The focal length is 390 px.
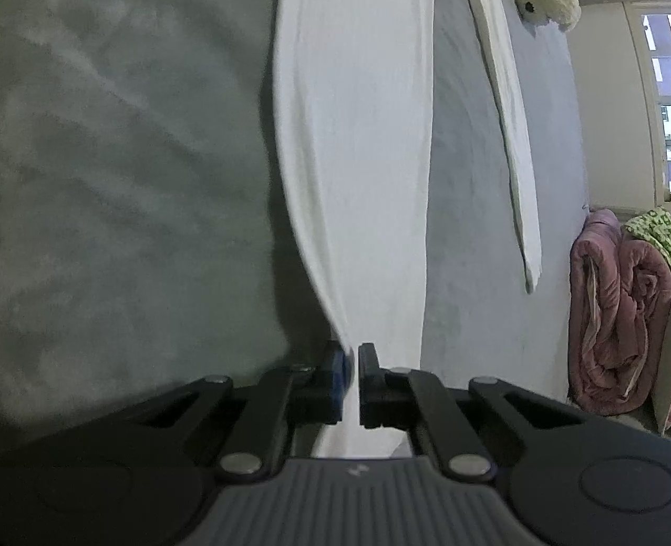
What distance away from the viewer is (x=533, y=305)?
1.573 feet

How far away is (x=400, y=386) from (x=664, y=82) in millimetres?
2903

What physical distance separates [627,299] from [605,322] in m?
0.085

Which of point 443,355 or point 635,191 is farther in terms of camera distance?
point 635,191

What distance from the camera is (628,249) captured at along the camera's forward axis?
78.3cm

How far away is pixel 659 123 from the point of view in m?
1.662

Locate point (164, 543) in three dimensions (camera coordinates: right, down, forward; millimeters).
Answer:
(-23, 36, 39)

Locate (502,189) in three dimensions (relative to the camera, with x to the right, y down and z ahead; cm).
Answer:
(16.0, -8.0, 34.5)

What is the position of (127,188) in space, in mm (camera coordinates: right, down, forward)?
(-58, -23, 95)

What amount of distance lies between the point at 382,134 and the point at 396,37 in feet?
0.207

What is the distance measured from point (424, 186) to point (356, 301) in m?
0.093

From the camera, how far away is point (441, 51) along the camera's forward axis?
0.235 meters

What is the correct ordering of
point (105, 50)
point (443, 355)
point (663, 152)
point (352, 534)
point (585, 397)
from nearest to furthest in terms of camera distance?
point (352, 534) < point (105, 50) < point (443, 355) < point (585, 397) < point (663, 152)

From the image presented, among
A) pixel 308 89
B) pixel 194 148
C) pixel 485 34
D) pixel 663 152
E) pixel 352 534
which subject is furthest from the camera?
pixel 663 152

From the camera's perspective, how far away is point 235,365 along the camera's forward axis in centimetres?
12.7

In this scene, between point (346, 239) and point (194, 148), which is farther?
point (346, 239)

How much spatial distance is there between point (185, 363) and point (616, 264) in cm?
101.9

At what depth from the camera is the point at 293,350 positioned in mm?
147

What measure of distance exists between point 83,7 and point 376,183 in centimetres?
13.1

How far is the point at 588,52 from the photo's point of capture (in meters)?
1.814

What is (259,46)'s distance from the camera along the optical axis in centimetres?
12.3

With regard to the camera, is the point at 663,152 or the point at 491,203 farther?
the point at 663,152

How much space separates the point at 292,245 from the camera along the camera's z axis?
0.472 feet
